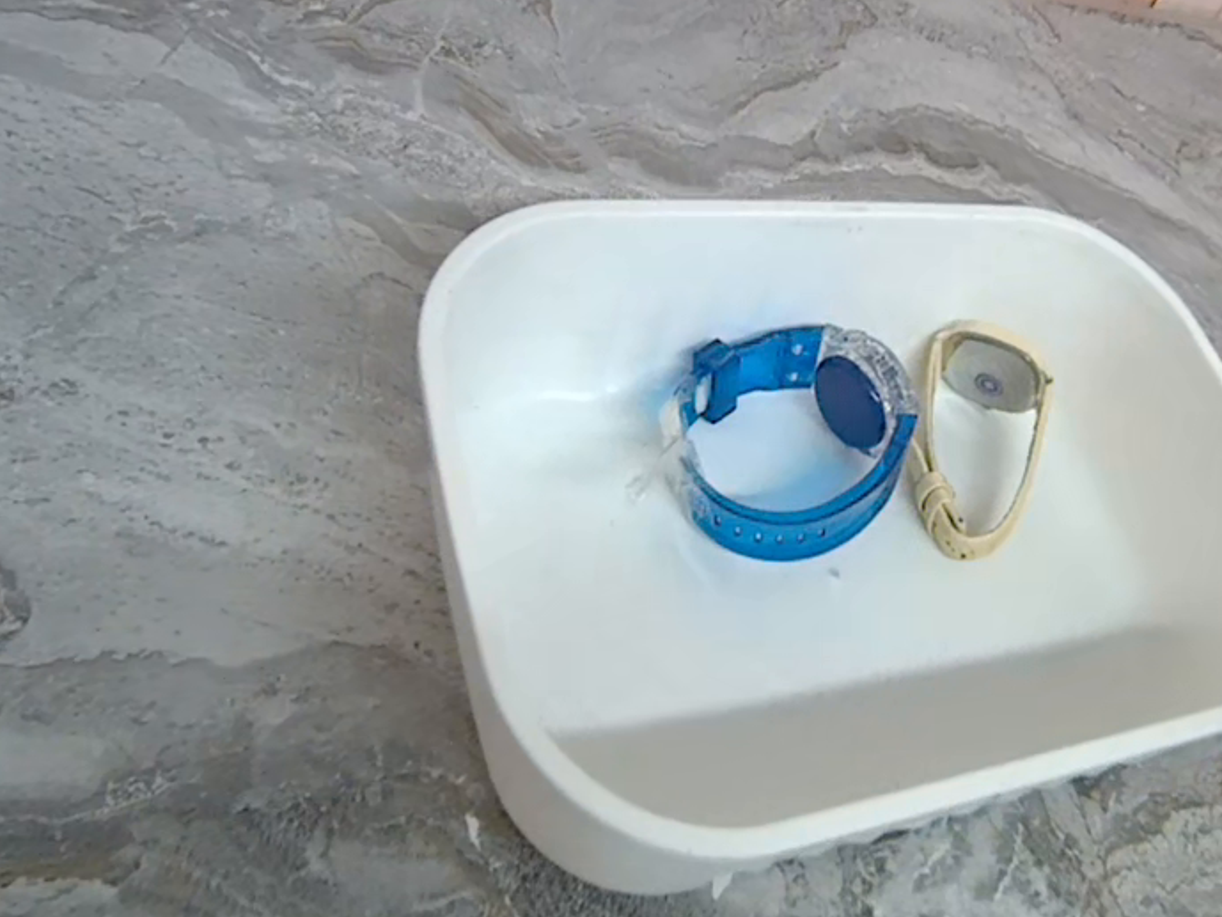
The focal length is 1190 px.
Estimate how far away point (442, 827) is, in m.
0.276
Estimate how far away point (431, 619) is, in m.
0.302
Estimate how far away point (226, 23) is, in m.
0.384
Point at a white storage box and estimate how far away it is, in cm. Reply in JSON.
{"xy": [733, 713], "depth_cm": 31.2}
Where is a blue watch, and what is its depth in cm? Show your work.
Position in the image: (839, 366)
Edge pixels: (777, 329), (815, 556)
Span in the image = sqrt((815 - 777)**2 + (556 - 329)**2) = 230 px
Real span ~ 6.8 cm
Distance = focal length * real span / span in the image = 1190 * 6.8 / 230 = 35.2 cm
